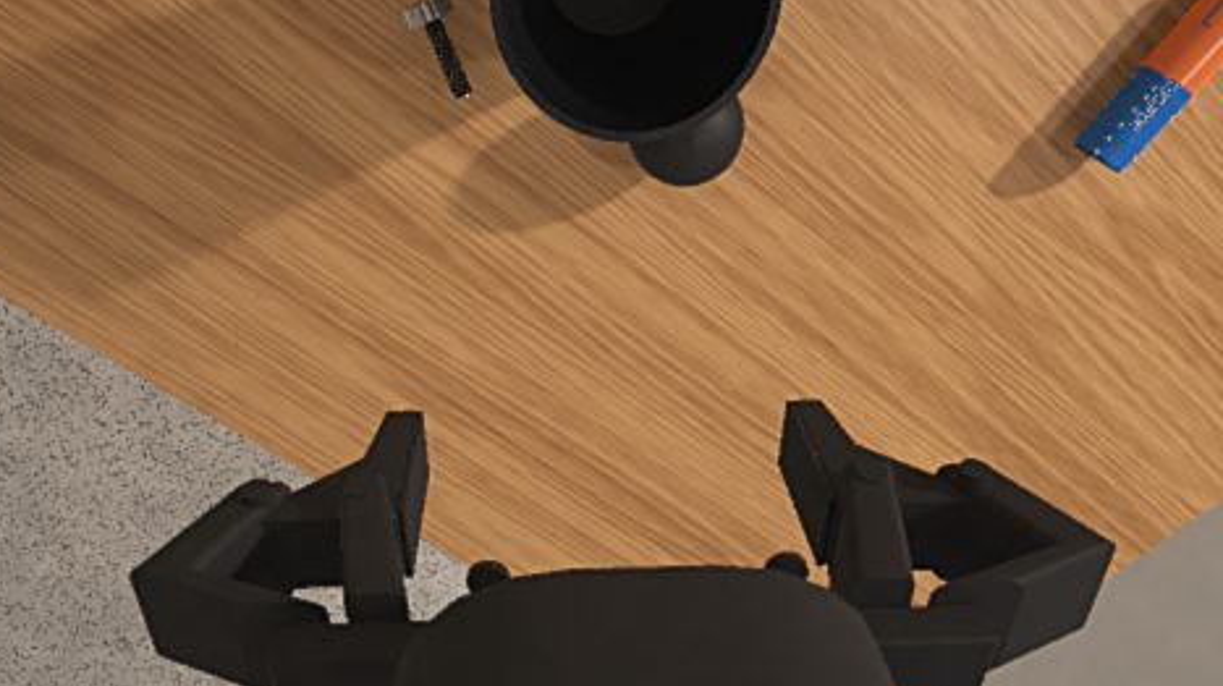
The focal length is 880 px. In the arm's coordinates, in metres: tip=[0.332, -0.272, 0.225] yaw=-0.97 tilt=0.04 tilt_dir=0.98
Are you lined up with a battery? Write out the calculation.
Battery: pixel (1158, 85)
Where the gripper would land: (570, 115)
Gap right in the picture ≈ 0.213 m
Gap up in the picture ≈ 0.012 m
Picture right, in the arm's axes = (cos(yaw), sin(yaw)) = (cos(-0.97), sin(-0.97)) = (0.565, -0.825)
Picture up, in the arm's axes = (-sin(yaw), cos(yaw)) = (0.825, 0.565)
Move = gap right × picture right + gap up × picture up = 0.213 × (0.565, -0.825) + 0.012 × (0.825, 0.565) = (0.130, -0.169) m
Goal = tip + move = (0.332, -0.272) + (0.130, -0.169) = (0.462, -0.441) m
Distance to move = √(0.130² + (-0.169)²) = 0.213 m
Lined up (within 0.02 m)? 0.213 ≥ 0.02, so no
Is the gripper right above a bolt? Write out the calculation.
Bolt: pixel (438, 37)
Where the gripper would land: (570, 115)
Gap right in the picture ≈ -0.048 m
Gap up in the picture ≈ 0.033 m
Picture right, in the arm's axes = (cos(yaw), sin(yaw)) = (cos(-0.97), sin(-0.97)) = (0.565, -0.825)
Picture up, in the arm's axes = (-sin(yaw), cos(yaw)) = (0.825, 0.565)
Move = gap right × picture right + gap up × picture up = -0.048 × (0.565, -0.825) + 0.033 × (0.825, 0.565) = (0.000, 0.058) m
Goal = tip + move = (0.332, -0.272) + (0.000, 0.058) = (0.332, -0.214) m
Distance to move = √(0.000² + 0.058²) = 0.058 m
Lined up (within 0.02 m)? 0.058 ≥ 0.02, so no
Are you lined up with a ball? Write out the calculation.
Ball: pixel (695, 150)
Where the gripper would land: (570, 115)
Gap right in the picture ≈ 0.041 m
Gap up in the picture ≈ -0.002 m
Picture right, in the arm's axes = (cos(yaw), sin(yaw)) = (cos(-0.97), sin(-0.97)) = (0.565, -0.825)
Picture up, in the arm's axes = (-sin(yaw), cos(yaw)) = (0.825, 0.565)
Move = gap right × picture right + gap up × picture up = 0.041 × (0.565, -0.825) + (-0.002) × (0.825, 0.565) = (0.022, -0.035) m
Goal = tip + move = (0.332, -0.272) + (0.022, -0.035) = (0.354, -0.307) m
Distance to move = √(0.022² + (-0.035)²) = 0.041 m
Lined up (within 0.02 m)? 0.041 ≥ 0.02, so no
